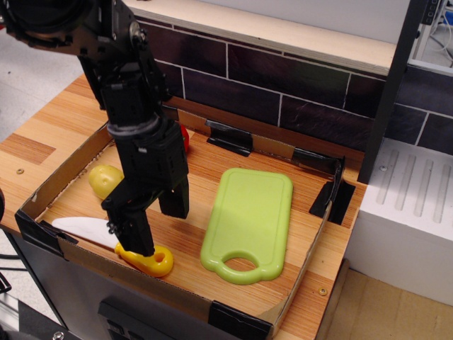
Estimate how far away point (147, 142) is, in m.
0.316
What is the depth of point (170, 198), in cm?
39.9
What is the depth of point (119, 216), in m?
0.334
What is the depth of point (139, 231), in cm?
33.7
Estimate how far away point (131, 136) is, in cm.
31.6
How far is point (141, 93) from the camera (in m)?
0.313
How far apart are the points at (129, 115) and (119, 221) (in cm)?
8.1
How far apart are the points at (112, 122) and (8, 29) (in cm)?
9.9
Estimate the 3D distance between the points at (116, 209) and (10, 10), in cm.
15.9
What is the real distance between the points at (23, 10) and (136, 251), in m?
0.212
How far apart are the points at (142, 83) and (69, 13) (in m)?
0.099
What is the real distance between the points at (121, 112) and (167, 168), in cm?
5.3
